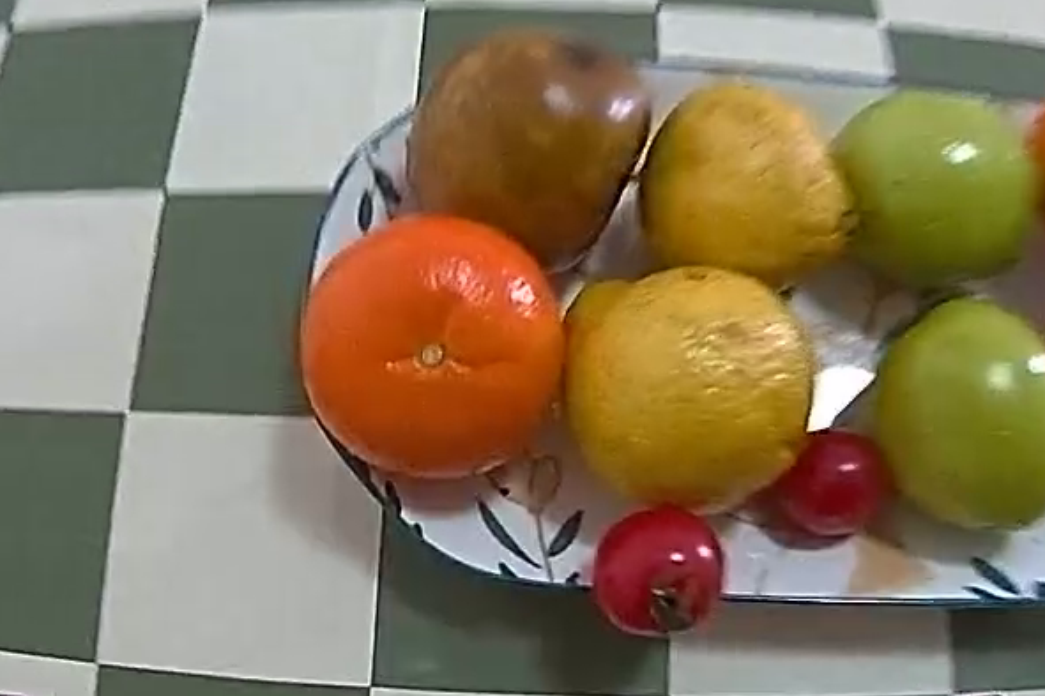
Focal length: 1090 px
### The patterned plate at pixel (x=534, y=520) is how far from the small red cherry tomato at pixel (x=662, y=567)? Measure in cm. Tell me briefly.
Approximately 5.4 centimetres.

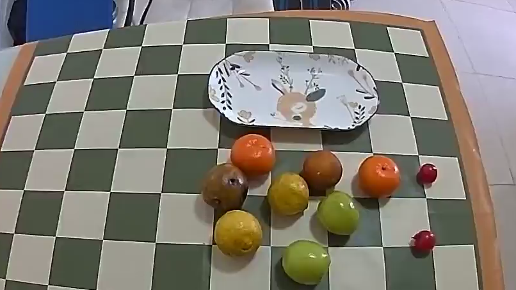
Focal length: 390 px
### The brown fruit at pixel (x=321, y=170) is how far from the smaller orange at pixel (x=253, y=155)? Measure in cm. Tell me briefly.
Approximately 9.8 centimetres.

